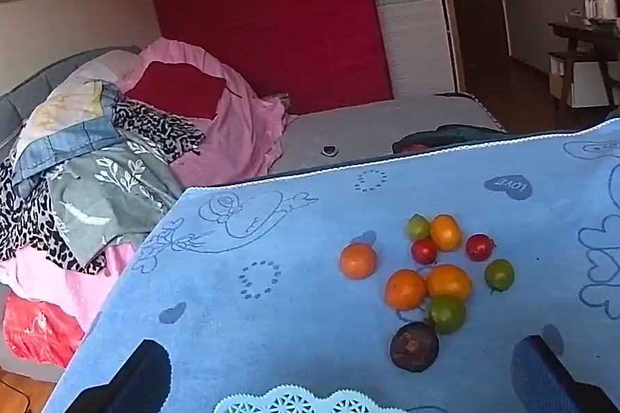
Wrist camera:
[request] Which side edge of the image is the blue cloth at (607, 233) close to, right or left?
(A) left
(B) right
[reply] B
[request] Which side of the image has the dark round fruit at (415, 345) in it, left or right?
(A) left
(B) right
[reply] B
